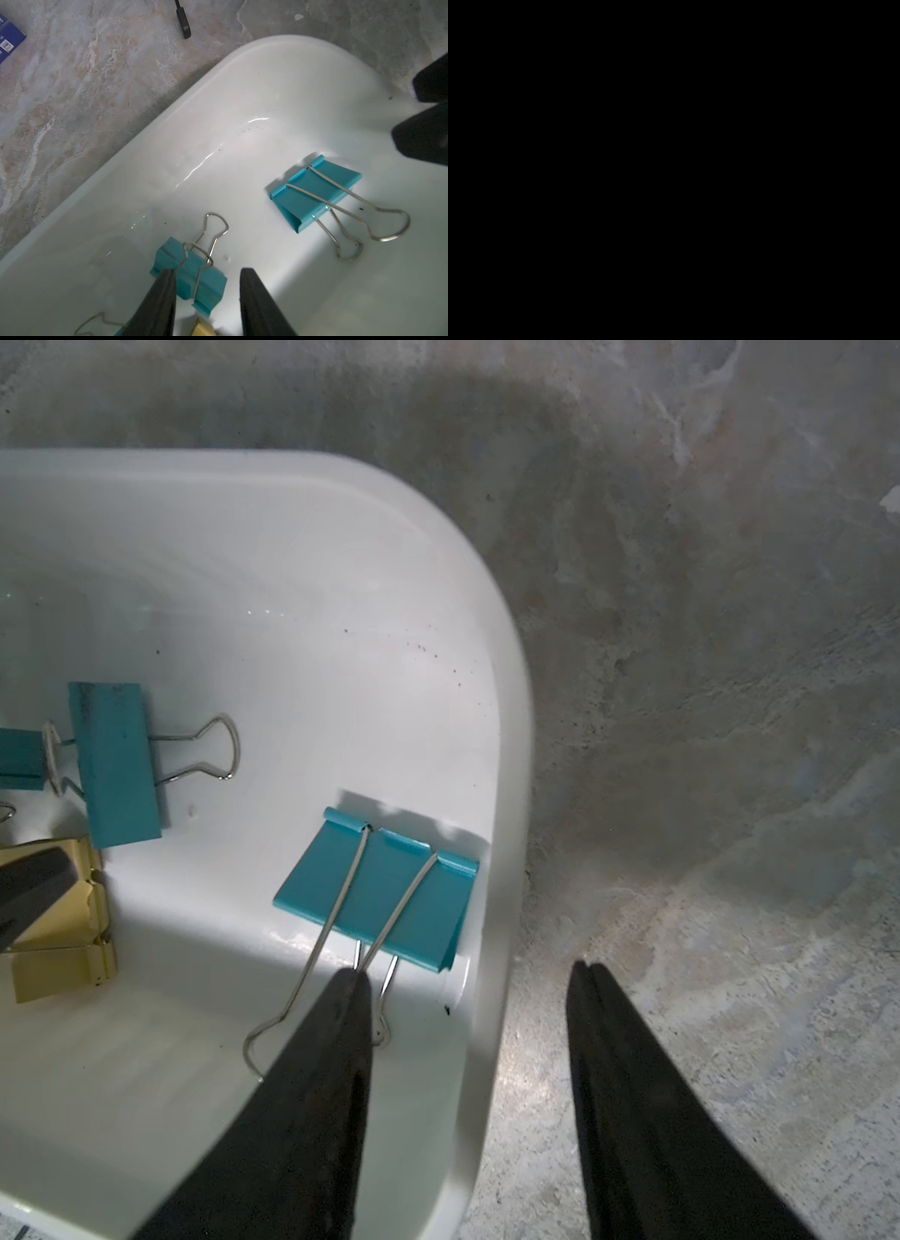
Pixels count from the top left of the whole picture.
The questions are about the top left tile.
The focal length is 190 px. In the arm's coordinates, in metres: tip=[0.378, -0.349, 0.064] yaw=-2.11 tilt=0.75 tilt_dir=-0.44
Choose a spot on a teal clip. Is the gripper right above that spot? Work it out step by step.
Teal clip: pixel (188, 276)
Going straight down, the gripper lands at: (212, 261)
Gap right in the picture ≈ -0.016 m
Gap up in the picture ≈ -0.007 m
Picture right, in the arm's axes = (cos(yaw), sin(yaw)) = (cos(-2.11), sin(-2.11)) = (-0.513, -0.858)
Picture up, in the arm's axes = (-sin(yaw), cos(yaw)) = (0.858, -0.513)
Move = gap right × picture right + gap up × picture up = -0.016 × (-0.513, -0.858) + (-0.007) × (0.858, -0.513) = (0.002, 0.017) m
Target = tip + move = (0.378, -0.349) + (0.002, 0.017) = (0.380, -0.332) m
Length of the move = √(0.002² + 0.017²) = 0.017 m
Lined up (within 0.02 m)? 0.017 < 0.02, so yes
